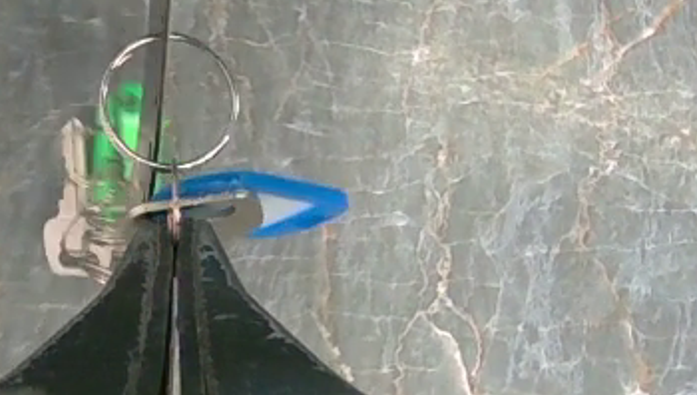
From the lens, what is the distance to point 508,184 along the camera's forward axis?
0.979ft

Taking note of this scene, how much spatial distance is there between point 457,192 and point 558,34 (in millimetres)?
62

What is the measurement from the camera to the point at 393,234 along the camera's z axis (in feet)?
0.964

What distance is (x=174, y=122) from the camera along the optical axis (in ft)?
0.932

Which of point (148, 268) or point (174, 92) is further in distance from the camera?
point (174, 92)

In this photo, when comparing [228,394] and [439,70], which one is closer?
[228,394]

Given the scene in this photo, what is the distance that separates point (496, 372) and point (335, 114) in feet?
0.323

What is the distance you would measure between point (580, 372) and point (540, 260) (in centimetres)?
3.8

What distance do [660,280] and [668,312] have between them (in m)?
0.010

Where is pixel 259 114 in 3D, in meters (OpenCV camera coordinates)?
(-0.030, -0.028, 0.288)

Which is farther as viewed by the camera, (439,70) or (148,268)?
(439,70)

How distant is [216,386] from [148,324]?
2.0cm

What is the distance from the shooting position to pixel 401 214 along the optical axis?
0.965 ft

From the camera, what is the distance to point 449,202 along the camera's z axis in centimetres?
29.6

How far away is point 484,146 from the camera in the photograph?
297 mm

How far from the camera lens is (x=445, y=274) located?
29.6 centimetres

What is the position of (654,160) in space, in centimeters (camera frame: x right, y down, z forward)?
(9.8, -1.3, 30.5)

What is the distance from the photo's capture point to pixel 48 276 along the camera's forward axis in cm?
27.9

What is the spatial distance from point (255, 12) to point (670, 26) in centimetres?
13.7

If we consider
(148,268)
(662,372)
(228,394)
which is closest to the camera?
(228,394)

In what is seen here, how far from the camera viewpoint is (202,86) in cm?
28.5

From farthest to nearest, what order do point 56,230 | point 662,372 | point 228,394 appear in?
point 662,372 → point 56,230 → point 228,394

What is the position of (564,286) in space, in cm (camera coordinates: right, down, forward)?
(6.8, 2.8, 30.1)
